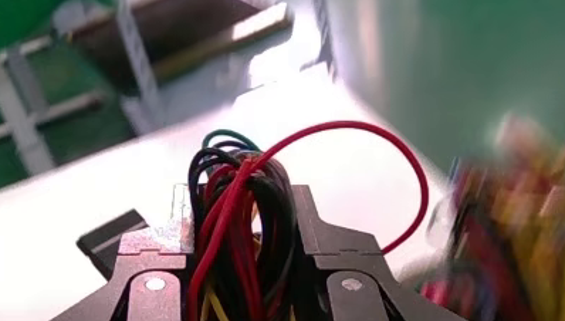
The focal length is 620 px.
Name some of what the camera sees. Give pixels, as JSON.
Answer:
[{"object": "wires", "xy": [242, 277]}]

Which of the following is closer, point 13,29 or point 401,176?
point 401,176

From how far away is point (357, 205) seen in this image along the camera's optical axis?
2.396ft

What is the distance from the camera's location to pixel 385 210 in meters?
0.715

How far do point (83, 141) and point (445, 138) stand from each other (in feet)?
4.264

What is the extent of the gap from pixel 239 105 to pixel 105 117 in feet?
5.280

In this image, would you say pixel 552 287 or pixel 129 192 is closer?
pixel 552 287

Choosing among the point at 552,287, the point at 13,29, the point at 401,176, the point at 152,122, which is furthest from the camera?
the point at 152,122

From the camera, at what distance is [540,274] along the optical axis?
0.245 metres

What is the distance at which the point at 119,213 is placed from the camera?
78.3 cm

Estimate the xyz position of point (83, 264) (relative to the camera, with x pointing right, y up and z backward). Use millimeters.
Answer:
(-240, -126, -716)

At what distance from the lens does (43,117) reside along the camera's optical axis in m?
2.393

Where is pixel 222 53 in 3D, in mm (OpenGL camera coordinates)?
(-168, 288, -1690)

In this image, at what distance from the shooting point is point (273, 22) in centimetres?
175.4

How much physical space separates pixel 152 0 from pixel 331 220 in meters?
1.558

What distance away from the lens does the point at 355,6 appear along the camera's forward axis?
3.024 metres

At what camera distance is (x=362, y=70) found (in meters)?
2.536

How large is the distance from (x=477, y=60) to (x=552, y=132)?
1.728ft
